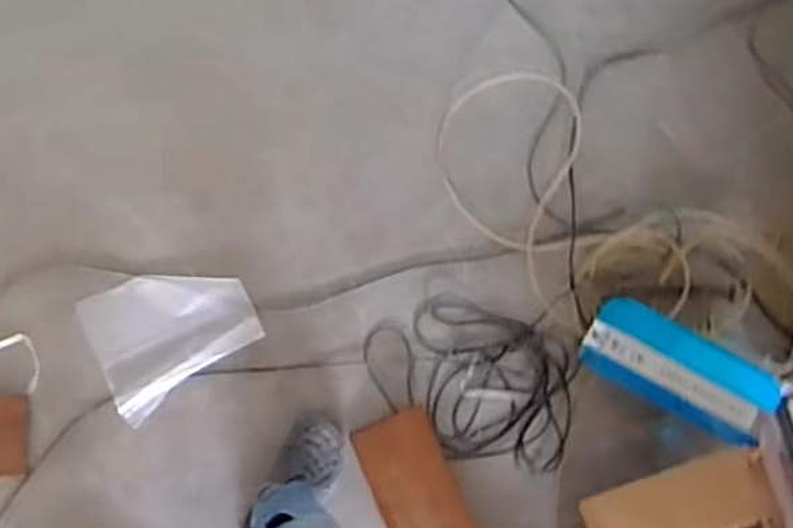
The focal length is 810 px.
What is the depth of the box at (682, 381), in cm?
152.3
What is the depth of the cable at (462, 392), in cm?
158.8
